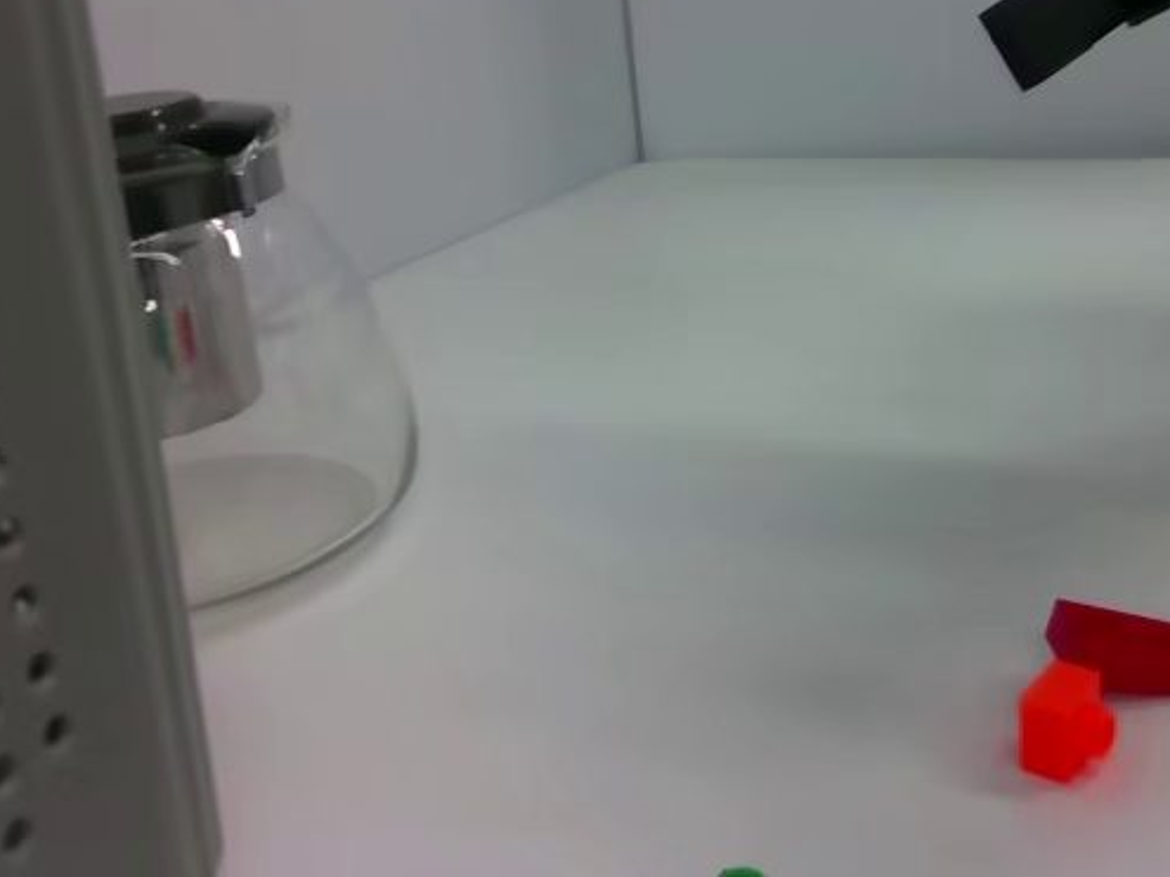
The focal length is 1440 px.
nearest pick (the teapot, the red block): The red block
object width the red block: 1.8 centimetres
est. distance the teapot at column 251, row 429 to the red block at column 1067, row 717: 20.9 centimetres
